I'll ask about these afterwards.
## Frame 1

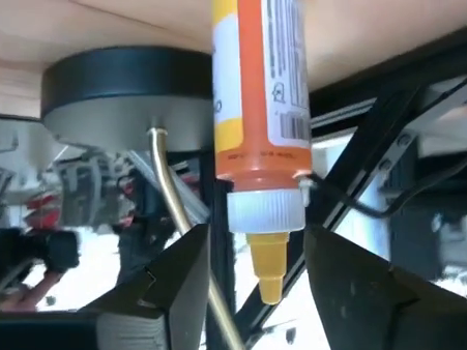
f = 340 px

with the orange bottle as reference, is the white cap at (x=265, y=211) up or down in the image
Down.
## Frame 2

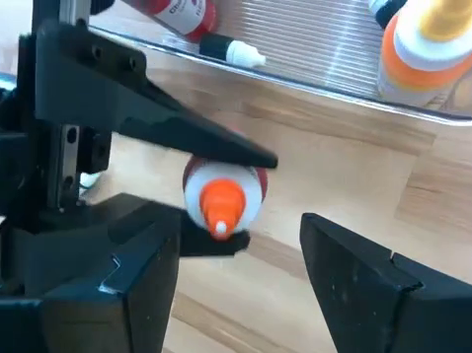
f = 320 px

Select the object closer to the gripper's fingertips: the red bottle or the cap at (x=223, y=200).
The cap.
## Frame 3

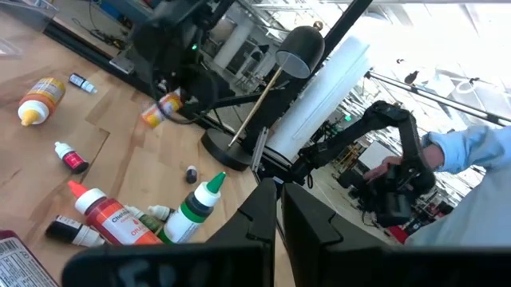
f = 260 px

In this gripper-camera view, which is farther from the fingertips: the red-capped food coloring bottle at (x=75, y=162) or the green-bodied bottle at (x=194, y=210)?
The red-capped food coloring bottle.
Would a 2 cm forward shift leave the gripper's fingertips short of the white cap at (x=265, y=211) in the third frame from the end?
No.
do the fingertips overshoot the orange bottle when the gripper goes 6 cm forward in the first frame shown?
Yes.
